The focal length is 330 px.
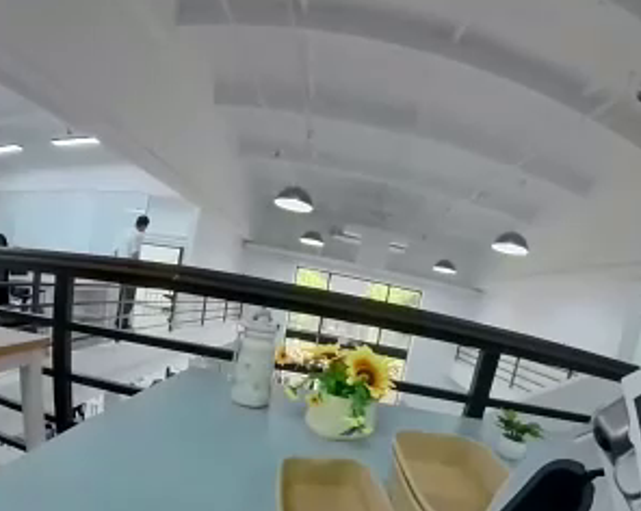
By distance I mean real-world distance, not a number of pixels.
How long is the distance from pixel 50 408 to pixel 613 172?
18.920 ft

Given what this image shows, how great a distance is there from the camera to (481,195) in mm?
5033

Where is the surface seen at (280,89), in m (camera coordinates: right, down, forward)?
(-0.518, -2.134, 4.282)

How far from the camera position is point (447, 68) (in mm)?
3396

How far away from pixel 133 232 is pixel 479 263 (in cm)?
621.7

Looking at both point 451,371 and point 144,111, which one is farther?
point 451,371

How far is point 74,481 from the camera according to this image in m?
0.258

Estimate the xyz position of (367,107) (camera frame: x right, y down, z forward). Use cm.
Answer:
(55.5, -191.4, 426.1)

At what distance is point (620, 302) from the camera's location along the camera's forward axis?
3639 millimetres

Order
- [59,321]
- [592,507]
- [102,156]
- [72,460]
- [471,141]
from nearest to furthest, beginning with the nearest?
1. [592,507]
2. [72,460]
3. [59,321]
4. [471,141]
5. [102,156]

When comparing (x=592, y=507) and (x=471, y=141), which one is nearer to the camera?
(x=592, y=507)

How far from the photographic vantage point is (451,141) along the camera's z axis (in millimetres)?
4368

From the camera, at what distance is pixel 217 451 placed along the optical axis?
396 mm

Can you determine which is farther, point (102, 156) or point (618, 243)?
point (102, 156)

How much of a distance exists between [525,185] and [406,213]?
2.020 m

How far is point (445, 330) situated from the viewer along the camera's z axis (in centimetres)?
86.0

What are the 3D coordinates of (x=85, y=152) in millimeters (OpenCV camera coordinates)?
(-3651, -1829, 4853)

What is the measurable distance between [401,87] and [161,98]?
268.0cm

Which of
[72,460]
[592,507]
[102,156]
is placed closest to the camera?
[592,507]

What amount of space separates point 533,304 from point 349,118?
14.043 ft

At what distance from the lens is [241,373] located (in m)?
0.595

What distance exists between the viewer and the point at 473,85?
3.474m

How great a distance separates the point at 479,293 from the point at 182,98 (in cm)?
601.2
